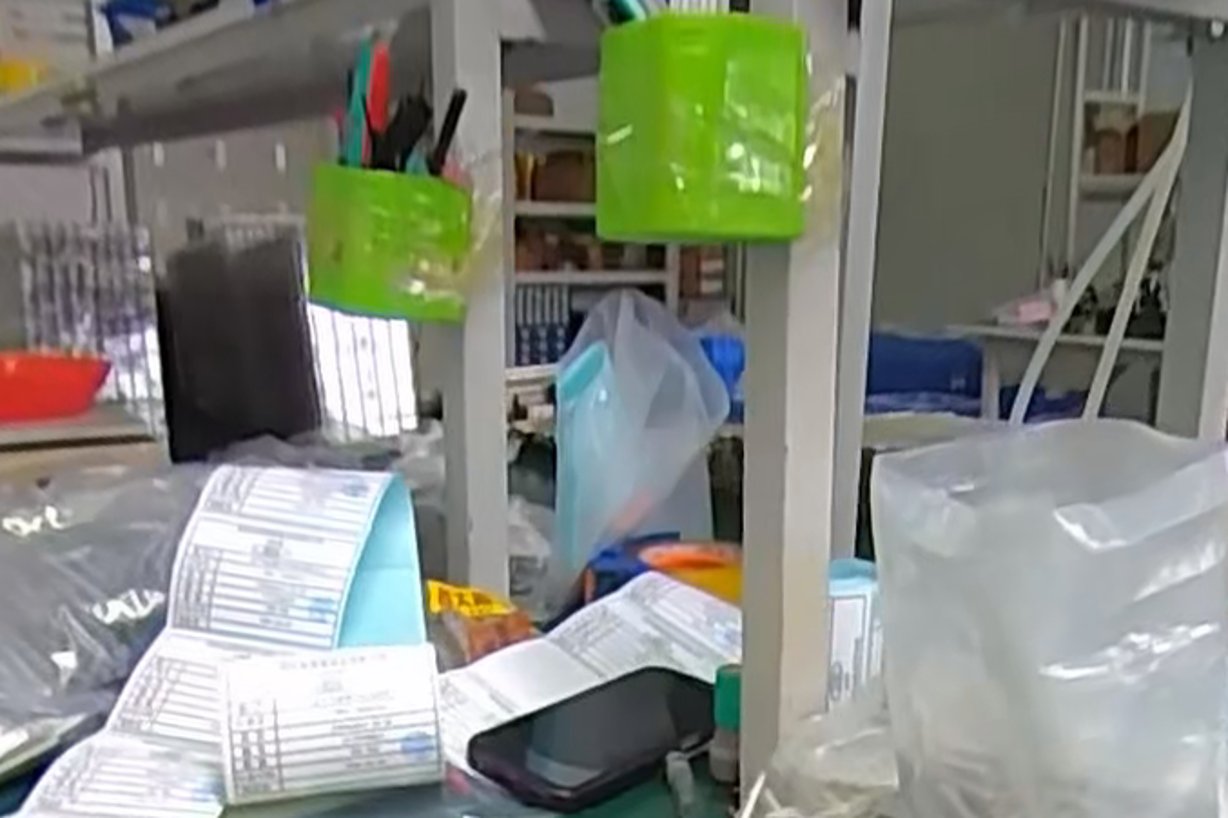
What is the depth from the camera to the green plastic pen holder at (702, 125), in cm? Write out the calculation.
Opposite edges: (702, 12), (702, 243)
True size across the line of sight ≈ 9.0 cm
Size in pixels = 243 - 12 = 231 px
Focal length ≈ 1300 px
Distance from the camera = focal length * true size / size in pixels = 1300 * 9.0 / 231 = 50.6 cm
